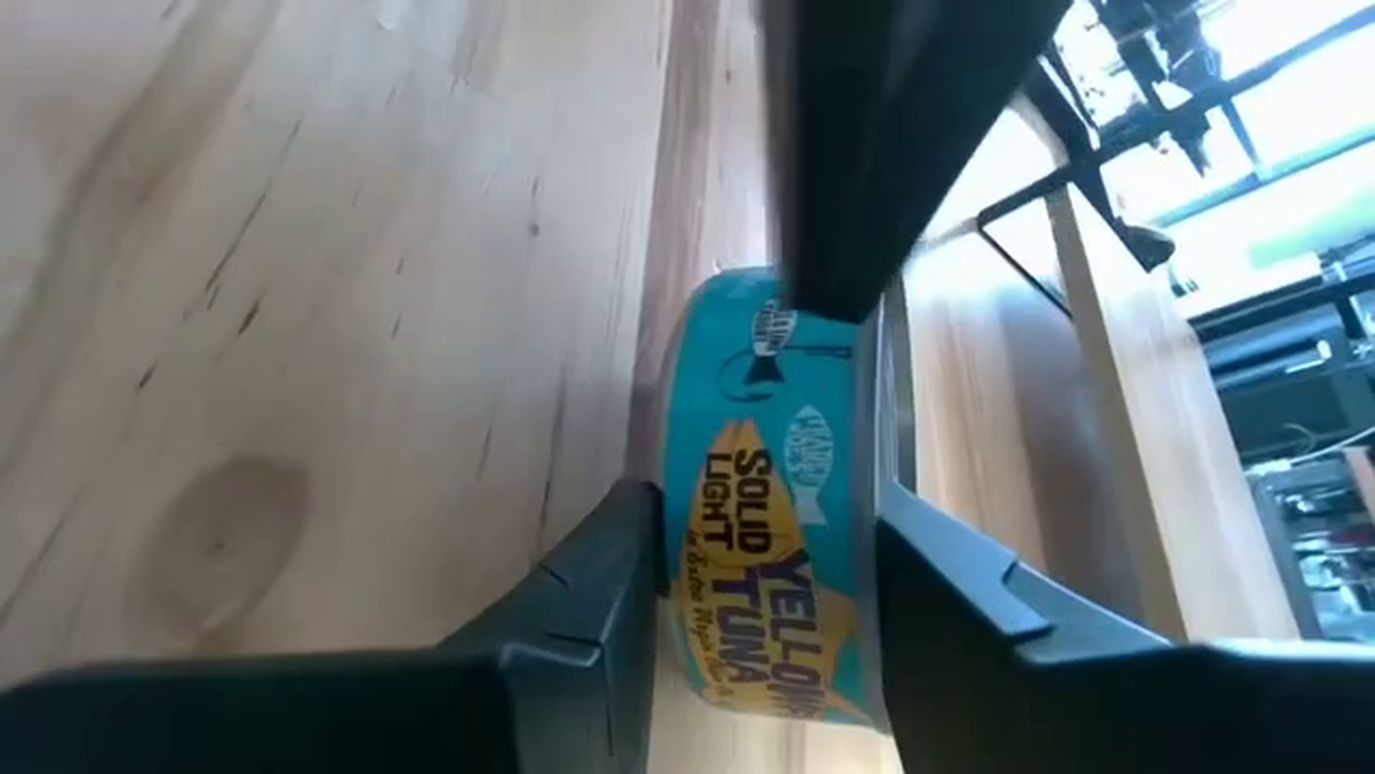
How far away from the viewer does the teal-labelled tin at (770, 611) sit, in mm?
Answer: 93 millimeters
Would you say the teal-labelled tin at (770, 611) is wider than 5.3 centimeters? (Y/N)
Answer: N
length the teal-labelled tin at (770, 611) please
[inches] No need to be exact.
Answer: 3 inches
